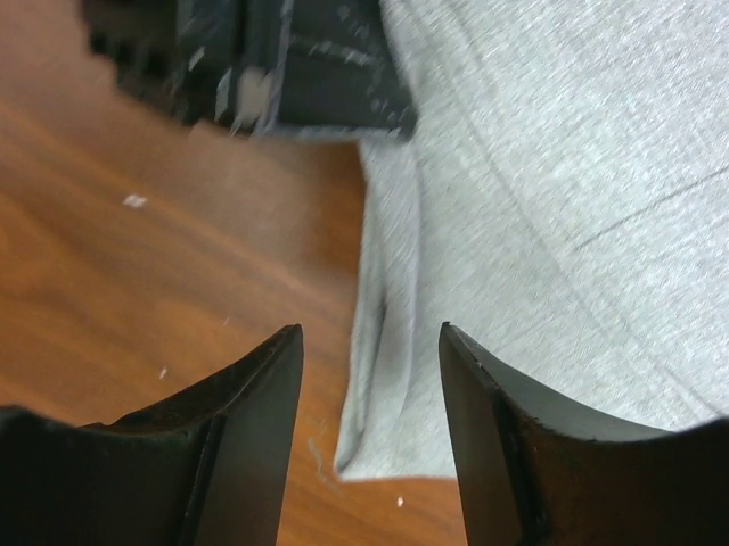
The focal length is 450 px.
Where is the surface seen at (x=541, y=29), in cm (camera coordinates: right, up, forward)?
(6.4, 9.6, 16.9)

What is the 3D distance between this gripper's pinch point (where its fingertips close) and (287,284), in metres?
0.07

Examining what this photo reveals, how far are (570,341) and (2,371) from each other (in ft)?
0.95

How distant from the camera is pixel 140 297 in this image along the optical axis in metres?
0.21

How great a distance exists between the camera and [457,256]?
0.669 ft

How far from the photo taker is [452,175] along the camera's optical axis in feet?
0.62

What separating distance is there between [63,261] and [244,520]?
179 millimetres

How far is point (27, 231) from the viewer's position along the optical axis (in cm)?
19.9

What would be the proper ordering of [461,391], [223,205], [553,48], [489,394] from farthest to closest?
1. [223,205]
2. [553,48]
3. [461,391]
4. [489,394]

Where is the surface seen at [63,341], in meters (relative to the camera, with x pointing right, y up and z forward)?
(-0.155, -0.031, 0.221)

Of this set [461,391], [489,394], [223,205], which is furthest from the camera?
[223,205]

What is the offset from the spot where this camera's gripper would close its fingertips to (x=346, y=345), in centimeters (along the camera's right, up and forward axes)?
(-1.2, -1.4, 7.2)

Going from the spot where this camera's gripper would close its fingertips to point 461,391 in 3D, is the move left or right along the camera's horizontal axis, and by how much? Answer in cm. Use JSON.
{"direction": "right", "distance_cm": 2.3}

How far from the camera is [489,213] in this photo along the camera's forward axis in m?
0.20

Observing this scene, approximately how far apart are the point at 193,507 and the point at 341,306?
0.503ft

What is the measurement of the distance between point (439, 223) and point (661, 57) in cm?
10.7

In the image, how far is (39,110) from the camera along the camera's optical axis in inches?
7.09

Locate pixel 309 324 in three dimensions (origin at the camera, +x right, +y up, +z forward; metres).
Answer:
(-0.031, -0.022, 0.217)

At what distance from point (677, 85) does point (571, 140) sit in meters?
0.04

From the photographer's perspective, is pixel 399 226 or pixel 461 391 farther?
pixel 399 226

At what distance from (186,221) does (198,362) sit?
2.88 inches

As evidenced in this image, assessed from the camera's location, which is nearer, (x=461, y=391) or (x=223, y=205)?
(x=461, y=391)

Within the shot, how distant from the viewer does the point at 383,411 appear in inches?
9.31

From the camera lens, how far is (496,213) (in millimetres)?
196

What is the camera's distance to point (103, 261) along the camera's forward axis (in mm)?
205

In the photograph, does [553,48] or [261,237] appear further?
[261,237]

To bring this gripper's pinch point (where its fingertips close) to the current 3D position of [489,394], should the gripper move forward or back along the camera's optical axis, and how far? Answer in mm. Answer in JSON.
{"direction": "back", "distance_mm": 62}
